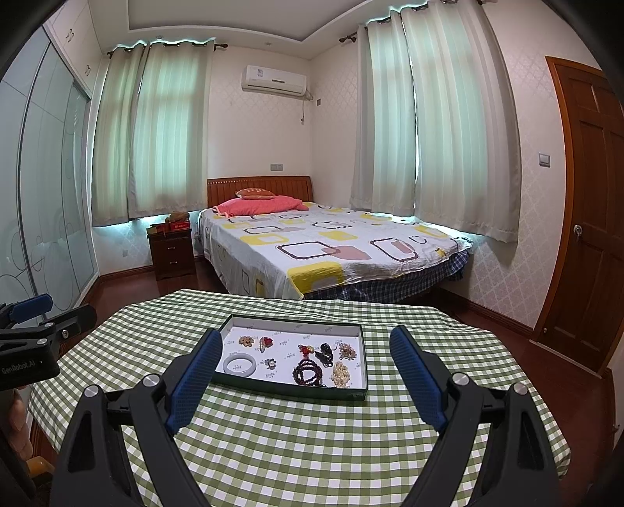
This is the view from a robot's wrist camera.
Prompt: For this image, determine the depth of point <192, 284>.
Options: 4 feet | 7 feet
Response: 7 feet

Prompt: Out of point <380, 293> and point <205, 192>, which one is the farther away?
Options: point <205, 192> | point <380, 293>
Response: point <205, 192>

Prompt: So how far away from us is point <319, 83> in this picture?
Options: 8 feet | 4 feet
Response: 8 feet

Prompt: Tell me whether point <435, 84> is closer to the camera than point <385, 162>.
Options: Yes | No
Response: Yes

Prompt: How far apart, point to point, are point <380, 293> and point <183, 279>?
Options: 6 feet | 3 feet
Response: 6 feet

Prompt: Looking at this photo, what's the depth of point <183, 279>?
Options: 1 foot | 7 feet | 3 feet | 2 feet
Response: 7 feet

